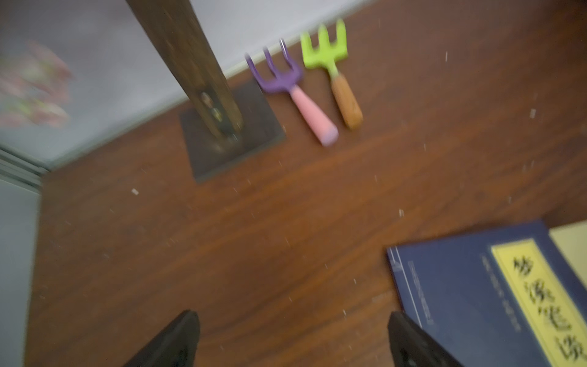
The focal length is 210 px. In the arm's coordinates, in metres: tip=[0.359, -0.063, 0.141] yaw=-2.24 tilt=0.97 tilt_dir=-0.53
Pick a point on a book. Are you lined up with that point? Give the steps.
Book: at (476, 302)
Where the gripper would land, going straight down: (318, 310)
Offset right in the image ≈ 0.142 m
Offset up in the image ≈ 0.005 m
Image right, in the arm's axes = (cos(yaw), sin(yaw)) = (cos(-2.24), sin(-2.24)) = (-0.620, -0.784)
Image up, in the arm's axes = (-sin(yaw), cos(yaw)) = (0.784, -0.620)
Move = offset right · image right + offset up · image up = 0.142 · (-0.620, -0.784) + 0.005 · (0.784, -0.620) = (-0.084, -0.114) m
Target = tip + move = (0.359, -0.063) + (-0.084, -0.114) = (0.275, -0.177) m
Length of the move = √((-0.084)² + (-0.114)²) = 0.142 m
Lined up (within 0.02 m)? 0.142 ≥ 0.02, so no
